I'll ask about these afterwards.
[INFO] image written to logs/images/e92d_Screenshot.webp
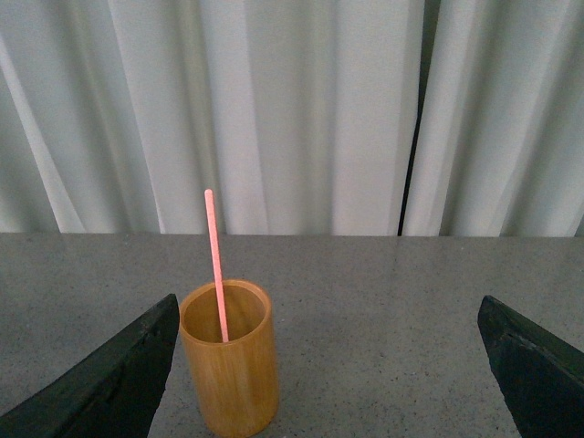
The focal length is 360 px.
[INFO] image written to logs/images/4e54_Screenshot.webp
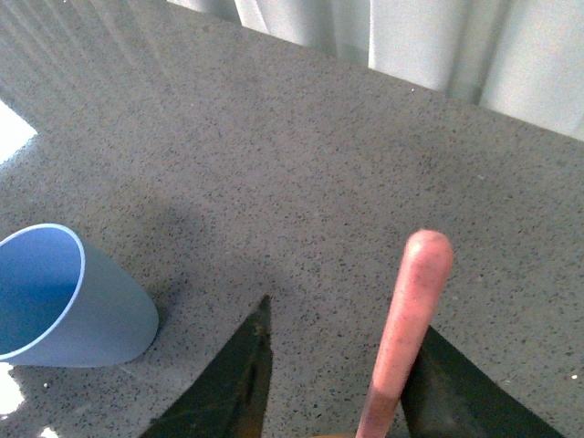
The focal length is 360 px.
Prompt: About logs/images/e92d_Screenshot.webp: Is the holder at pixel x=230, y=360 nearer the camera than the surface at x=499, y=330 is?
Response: No.

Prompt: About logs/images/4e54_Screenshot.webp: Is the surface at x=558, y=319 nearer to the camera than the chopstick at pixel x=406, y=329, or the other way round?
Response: The chopstick at pixel x=406, y=329 and the surface at x=558, y=319 differ in depth, and the closer of them is the chopstick at pixel x=406, y=329.

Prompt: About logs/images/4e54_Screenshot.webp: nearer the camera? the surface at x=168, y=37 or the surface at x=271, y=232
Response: In the comparison between the surface at x=168, y=37 and the surface at x=271, y=232, the closer to the camera is the surface at x=271, y=232.

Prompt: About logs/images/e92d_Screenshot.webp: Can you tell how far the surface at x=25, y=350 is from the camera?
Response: The surface at x=25, y=350 sits 17.5 inches from the camera.

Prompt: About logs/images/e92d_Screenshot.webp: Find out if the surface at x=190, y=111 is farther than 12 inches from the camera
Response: Yes.

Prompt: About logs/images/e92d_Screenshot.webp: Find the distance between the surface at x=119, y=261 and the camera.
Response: The scene depth at the surface at x=119, y=261 is 23.8 inches.

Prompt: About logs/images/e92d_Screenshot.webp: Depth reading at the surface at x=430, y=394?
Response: The surface at x=430, y=394 sits 15.1 inches from the camera.

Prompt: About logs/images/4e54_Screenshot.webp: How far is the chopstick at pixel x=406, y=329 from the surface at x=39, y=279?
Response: The actual distance between the chopstick at pixel x=406, y=329 and the surface at x=39, y=279 is close to 10.2 inches.

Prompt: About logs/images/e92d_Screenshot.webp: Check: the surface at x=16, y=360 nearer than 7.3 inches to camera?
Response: No.

